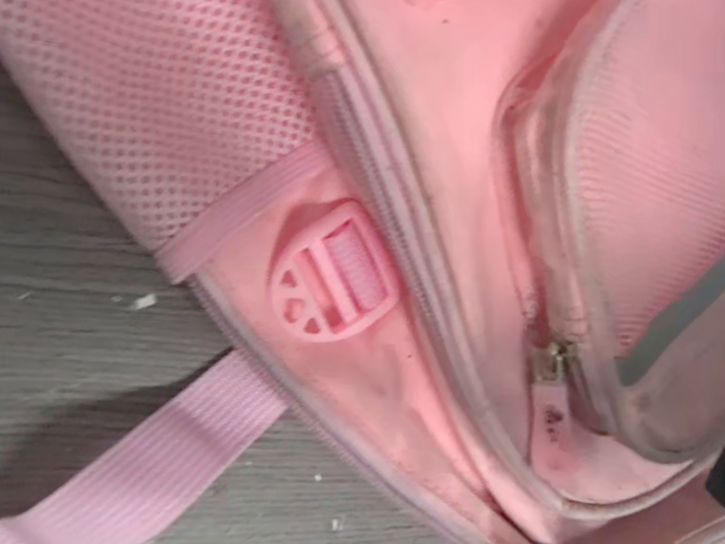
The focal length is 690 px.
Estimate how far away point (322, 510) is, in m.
0.236
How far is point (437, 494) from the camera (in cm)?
21.3
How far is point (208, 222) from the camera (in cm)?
18.6
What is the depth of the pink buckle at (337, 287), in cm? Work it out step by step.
True span: about 3.4 cm
Edge pixels: (299, 231), (364, 328)
Span in pixels = sqrt((364 - 299)^2 + (328 - 231)^2) = 117 px
Depth = focal length * true span / span in pixels = 690 * 3.4 / 117 = 20.1 cm
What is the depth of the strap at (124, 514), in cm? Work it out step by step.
True span: about 2.4 cm
Edge pixels: (90, 464), (144, 542)
Span in pixels = sqrt((144 - 90)^2 + (542 - 464)^2) = 95 px
Depth = focal length * true span / span in pixels = 690 * 2.4 / 95 = 17.4 cm
